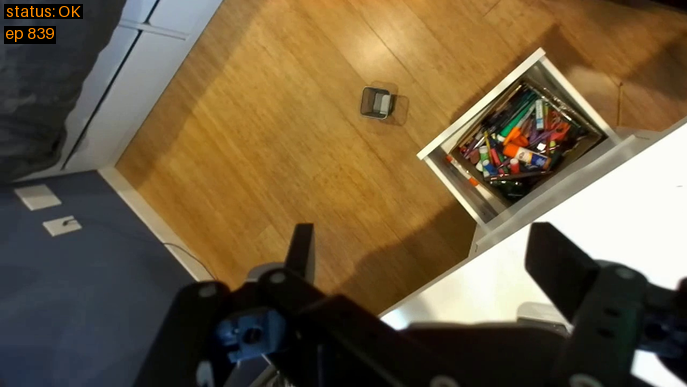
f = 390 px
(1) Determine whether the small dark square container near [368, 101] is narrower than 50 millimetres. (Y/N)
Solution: N
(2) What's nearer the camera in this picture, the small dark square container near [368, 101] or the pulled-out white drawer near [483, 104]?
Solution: pulled-out white drawer
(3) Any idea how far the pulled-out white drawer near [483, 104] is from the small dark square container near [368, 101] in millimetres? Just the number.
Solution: 580
